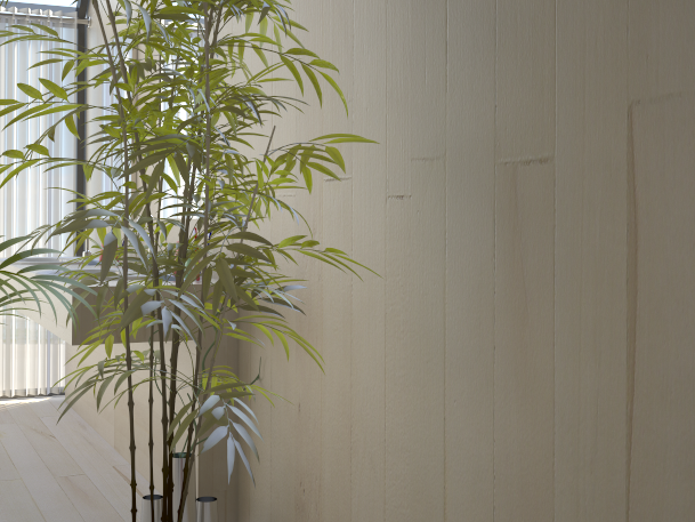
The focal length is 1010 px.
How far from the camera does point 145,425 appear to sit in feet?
12.6

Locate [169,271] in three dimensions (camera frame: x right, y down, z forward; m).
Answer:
(-0.36, 0.02, 2.03)

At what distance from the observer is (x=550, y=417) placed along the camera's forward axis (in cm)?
179

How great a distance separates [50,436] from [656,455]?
3523 millimetres

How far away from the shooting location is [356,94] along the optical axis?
2.46 meters

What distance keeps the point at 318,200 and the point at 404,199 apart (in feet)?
1.55

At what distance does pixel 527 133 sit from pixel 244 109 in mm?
580

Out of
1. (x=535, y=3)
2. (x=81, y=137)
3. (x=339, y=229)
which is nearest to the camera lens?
(x=535, y=3)

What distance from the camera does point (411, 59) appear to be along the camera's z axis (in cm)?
221

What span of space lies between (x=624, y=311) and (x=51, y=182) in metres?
4.37

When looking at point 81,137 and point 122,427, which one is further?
point 81,137

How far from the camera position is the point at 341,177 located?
8.35 feet

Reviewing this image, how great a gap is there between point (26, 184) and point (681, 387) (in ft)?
14.6

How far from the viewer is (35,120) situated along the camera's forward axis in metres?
5.35

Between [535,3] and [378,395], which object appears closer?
[535,3]

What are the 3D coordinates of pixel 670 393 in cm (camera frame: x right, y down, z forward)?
(48, 19, 152)

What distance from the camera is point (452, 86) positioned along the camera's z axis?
81.1 inches

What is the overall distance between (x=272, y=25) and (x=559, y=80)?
142cm

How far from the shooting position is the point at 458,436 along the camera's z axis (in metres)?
2.06

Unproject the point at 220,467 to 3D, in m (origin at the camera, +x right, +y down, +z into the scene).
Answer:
(-0.41, 0.66, 3.26)

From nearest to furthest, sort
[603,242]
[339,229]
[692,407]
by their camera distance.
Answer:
[692,407] → [603,242] → [339,229]

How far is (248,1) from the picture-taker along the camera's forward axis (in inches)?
83.6

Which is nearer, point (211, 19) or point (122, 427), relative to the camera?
point (211, 19)
